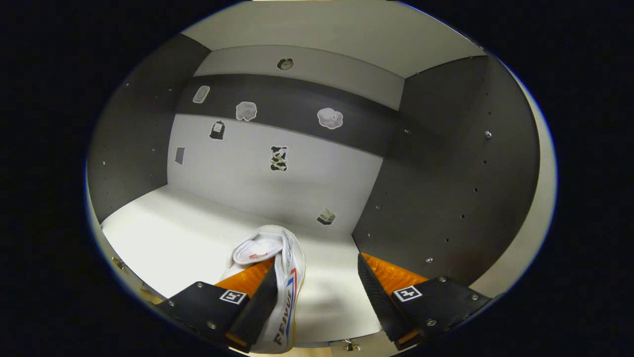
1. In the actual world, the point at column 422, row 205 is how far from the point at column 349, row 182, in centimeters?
17 centimeters
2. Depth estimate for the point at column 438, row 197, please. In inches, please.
6 inches
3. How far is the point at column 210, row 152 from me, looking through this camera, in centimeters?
28 centimeters
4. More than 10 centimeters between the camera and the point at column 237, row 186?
yep
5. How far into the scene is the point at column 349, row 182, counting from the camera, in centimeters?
32 centimeters
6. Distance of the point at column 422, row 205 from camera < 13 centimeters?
nope
